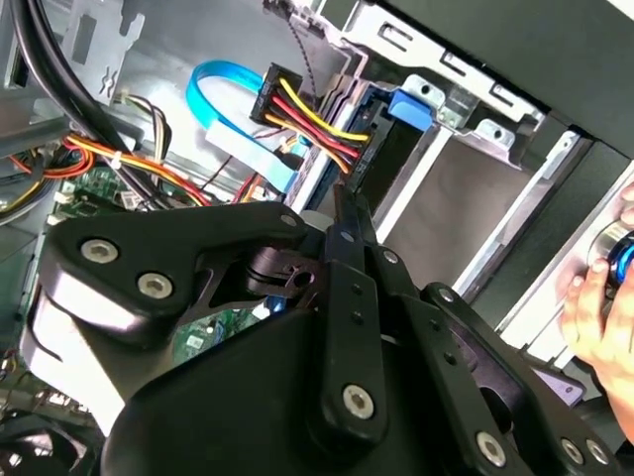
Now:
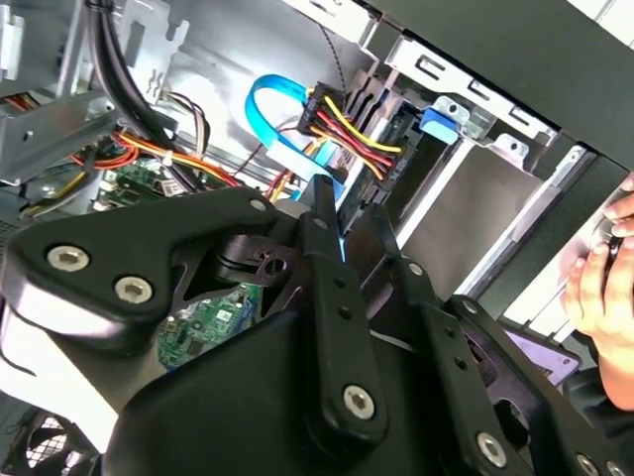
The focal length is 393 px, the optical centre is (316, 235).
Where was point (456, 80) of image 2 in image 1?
[426, 52]
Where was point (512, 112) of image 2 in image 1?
[493, 90]
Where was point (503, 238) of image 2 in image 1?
[490, 242]
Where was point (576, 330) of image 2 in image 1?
[575, 357]
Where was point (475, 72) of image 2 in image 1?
[447, 42]
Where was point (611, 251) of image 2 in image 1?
[611, 267]
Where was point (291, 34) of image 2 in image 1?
[261, 36]
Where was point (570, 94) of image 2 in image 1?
[558, 67]
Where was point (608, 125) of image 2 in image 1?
[604, 104]
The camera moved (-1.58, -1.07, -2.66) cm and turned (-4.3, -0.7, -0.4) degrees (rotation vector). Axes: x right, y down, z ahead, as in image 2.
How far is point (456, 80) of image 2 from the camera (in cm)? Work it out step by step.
Same point in image 1: (426, 52)
Lens distortion: small
Corrected for the turn = (426, 52) rotated by (4.3, 0.7, 0.4) degrees = (437, 15)
Parallax in y = 15 - 80 = -65 px
Pixels from centre = 15 - 235 = -220 px
Depth = (focal length * move down - pixels from centre * move ahead) / parallax = (393 * (-1.07) - (-220) * (-2.66)) / (-65) = (-420.51 - 585.2) / (-65) = -1005.71 / (-65) = 15.5 cm
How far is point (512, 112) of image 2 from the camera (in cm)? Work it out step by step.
Same point in image 1: (493, 90)
Lens distortion: small
Corrected for the turn = (493, 90) rotated by (4.3, 0.7, 0.4) degrees = (506, 56)
Parallax in y = 56 - 112 = -56 px
Pixels from centre = 56 - 235 = -179 px
Depth = (focal length * move down - pixels from centre * move ahead) / parallax = (393 * (-1.07) - (-179) * (-2.66)) / (-56) = (-420.51 - 476.14) / (-56) = -896.65 / (-56) = 16.0 cm
